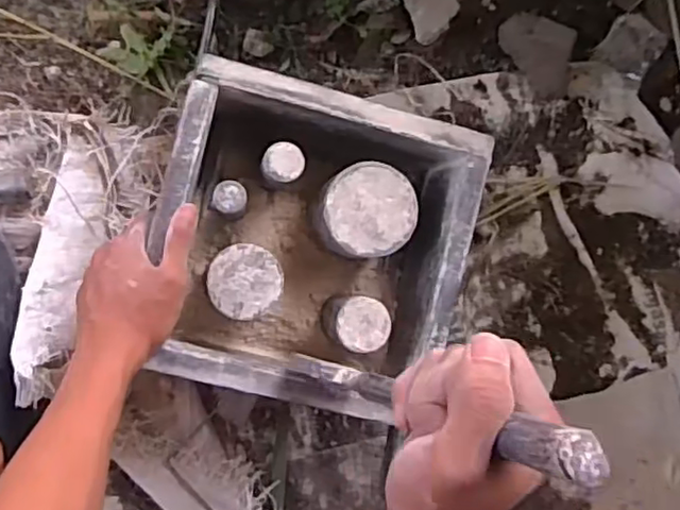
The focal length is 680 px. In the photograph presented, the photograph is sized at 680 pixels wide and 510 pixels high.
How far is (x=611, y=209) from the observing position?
2.331 feet

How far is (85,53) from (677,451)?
69.4 centimetres

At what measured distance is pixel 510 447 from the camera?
268mm

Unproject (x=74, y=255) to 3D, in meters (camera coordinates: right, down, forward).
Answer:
(-0.228, 0.000, 0.572)

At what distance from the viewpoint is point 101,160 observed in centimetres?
59.5

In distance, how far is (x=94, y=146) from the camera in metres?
0.59

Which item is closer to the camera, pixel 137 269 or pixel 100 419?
pixel 100 419

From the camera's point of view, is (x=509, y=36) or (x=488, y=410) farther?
(x=509, y=36)

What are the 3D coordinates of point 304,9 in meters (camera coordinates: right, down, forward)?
(-0.035, -0.238, 0.658)

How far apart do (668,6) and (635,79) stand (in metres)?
0.07

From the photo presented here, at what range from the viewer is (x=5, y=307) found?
569mm

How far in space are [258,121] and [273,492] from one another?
34.6cm

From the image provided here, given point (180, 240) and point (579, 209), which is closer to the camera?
point (180, 240)

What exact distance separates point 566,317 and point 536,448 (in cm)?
48.1

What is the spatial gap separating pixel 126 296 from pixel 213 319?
13.5cm

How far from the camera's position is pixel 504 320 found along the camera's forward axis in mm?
697

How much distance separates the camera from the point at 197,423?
0.63m

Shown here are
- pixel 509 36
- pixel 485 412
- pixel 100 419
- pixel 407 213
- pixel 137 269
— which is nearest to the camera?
pixel 485 412

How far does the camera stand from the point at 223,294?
51.2cm

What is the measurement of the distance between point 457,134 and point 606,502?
421 millimetres

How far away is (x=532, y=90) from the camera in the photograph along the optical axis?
685 millimetres

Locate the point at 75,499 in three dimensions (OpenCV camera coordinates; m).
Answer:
(-0.130, 0.121, 0.328)

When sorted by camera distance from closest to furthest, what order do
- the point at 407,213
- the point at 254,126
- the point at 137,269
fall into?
the point at 137,269 < the point at 407,213 < the point at 254,126
